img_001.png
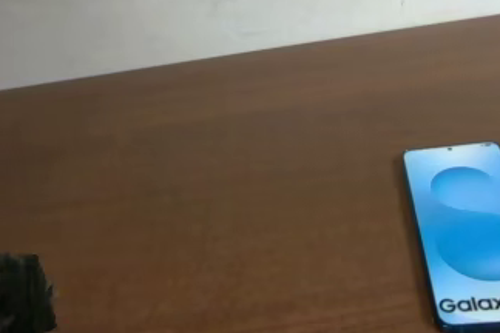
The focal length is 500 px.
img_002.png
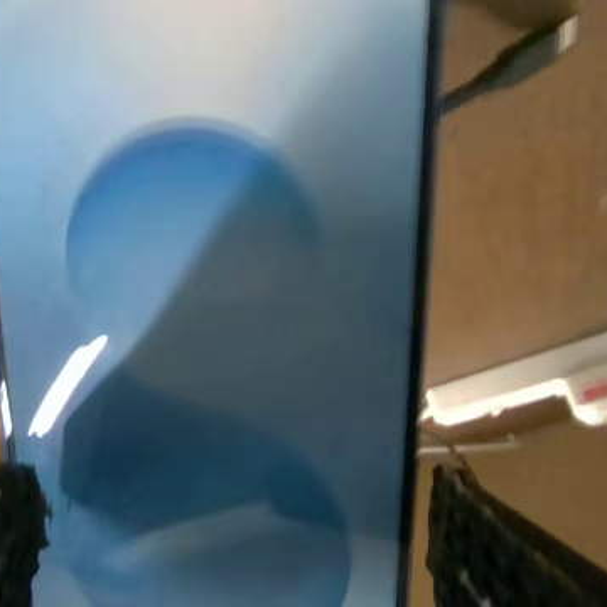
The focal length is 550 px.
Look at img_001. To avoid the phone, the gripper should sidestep left.
